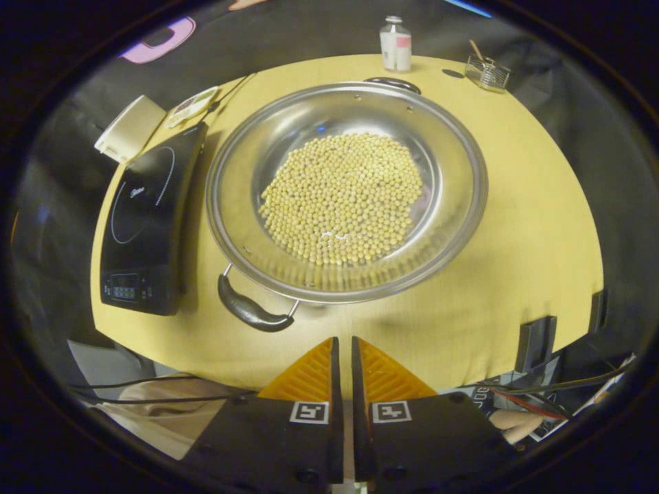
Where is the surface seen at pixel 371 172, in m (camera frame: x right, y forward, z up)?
(0.050, 0.254, 0.105)

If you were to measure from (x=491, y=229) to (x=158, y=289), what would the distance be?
441 millimetres

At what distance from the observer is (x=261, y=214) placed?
269 mm

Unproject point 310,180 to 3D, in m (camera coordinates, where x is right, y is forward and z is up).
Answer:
(-0.025, 0.272, 0.098)

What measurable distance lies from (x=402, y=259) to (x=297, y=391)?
0.17 metres

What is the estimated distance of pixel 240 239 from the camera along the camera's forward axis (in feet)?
0.72

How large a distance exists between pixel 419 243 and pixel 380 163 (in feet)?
0.42

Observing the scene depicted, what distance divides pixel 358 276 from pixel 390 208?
9.9 cm

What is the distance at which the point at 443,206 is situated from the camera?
210mm

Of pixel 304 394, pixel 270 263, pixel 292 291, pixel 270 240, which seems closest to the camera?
pixel 304 394

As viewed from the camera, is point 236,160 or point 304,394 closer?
point 304,394

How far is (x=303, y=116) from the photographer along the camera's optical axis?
26.1 centimetres

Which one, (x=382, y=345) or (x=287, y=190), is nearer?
(x=382, y=345)

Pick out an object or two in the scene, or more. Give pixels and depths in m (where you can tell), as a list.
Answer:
- bottle [395,44]
- pot [451,206]: 0.198 m
- induction cooktop [142,219]

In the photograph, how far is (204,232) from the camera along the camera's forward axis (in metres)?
0.30

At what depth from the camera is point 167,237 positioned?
246 millimetres

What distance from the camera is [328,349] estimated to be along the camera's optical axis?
4.81 inches

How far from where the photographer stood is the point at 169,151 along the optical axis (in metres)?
0.29
